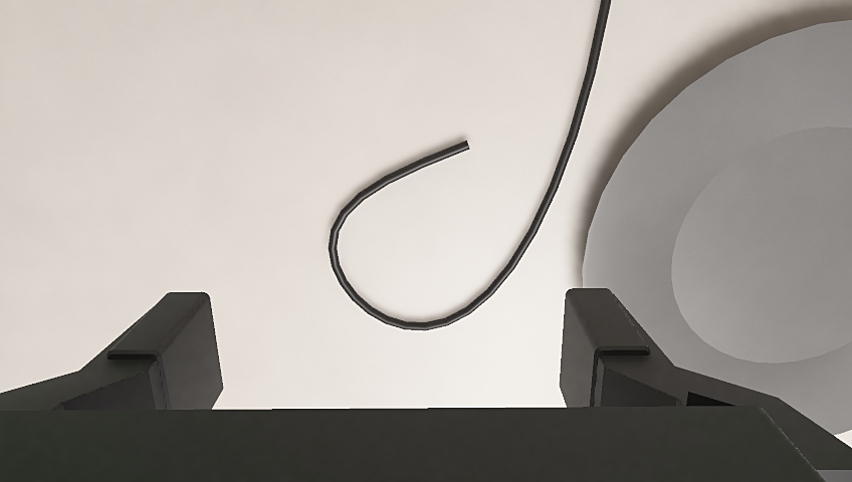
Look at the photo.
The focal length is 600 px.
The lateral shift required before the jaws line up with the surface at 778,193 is 190 mm to the right.
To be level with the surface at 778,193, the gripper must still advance 196 mm.
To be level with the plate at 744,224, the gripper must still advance 197 mm.
